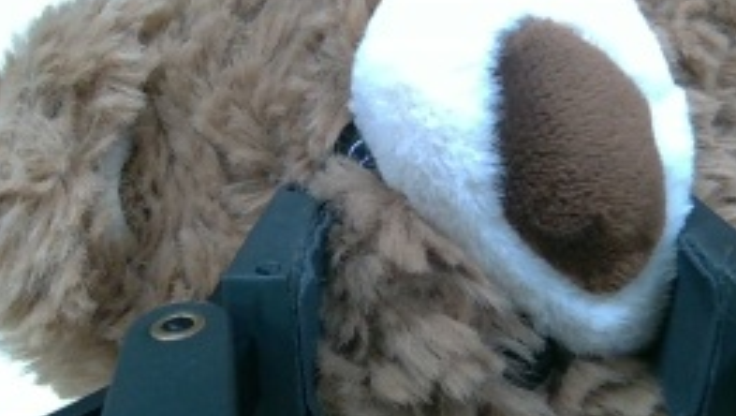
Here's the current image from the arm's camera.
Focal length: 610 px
Checking: how far is the spot at (549, 361) from the spot at (518, 231)?
Options: 20.9 centimeters | 2.2 centimeters | 9.8 centimeters | 4.6 centimeters
2.2 centimeters
From this vantage point, how far off is the spot at (495, 302)?
Options: 65.2 centimeters | 33.2 centimeters | 16.9 centimeters | 8.6 centimeters
8.6 centimeters
What depth does the camera see the spot at (481, 164) at?
Options: 13.7 centimeters | 23.2 centimeters | 4.8 centimeters | 8.1 centimeters
8.1 centimeters
Estimate how far from the lens the spot at (518, 231) is.
Options: 26.6 centimeters | 14.8 centimeters | 8.2 centimeters | 4.5 centimeters
8.2 centimeters
